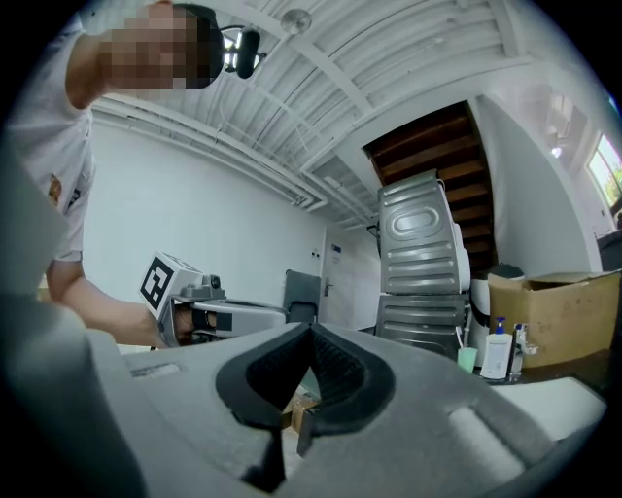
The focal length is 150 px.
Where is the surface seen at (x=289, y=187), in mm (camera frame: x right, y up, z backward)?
(-354, 913, -2118)

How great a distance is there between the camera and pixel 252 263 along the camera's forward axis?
70.44 inches

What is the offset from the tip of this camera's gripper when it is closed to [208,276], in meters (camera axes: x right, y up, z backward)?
(-0.141, 0.011, -0.075)

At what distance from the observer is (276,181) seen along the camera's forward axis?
1994 mm

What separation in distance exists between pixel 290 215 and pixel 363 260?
2481 mm

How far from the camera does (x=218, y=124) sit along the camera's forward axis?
4.009 ft

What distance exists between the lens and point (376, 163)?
1619mm

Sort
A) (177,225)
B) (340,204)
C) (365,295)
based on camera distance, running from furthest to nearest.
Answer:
(365,295) → (340,204) → (177,225)

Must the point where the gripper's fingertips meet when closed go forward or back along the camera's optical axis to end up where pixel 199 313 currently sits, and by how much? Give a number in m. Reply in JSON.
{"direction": "forward", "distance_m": 0.018}

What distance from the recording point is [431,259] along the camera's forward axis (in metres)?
0.727

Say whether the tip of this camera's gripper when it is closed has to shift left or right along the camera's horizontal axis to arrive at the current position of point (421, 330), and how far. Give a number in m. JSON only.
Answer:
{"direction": "right", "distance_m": 0.619}

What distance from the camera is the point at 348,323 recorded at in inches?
117.11

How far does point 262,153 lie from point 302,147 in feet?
2.007

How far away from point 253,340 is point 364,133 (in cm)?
183.2

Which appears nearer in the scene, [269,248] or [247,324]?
[247,324]

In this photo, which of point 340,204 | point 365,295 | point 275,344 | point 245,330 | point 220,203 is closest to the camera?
point 275,344

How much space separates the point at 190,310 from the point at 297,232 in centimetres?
233.2

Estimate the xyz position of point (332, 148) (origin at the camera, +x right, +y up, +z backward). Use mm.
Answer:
(233, 1131, -1480)

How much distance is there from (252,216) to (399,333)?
2.026 m

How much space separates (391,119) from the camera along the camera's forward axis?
1054 millimetres

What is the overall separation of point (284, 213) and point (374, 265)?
3.263m

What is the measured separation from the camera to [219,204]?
161.6 cm

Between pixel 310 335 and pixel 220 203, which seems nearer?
pixel 310 335

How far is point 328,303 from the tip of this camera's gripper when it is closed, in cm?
275.0

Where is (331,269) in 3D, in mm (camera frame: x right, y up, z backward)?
(388, -452, -2886)

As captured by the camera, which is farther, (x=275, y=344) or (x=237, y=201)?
(x=237, y=201)

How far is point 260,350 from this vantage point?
6.4cm
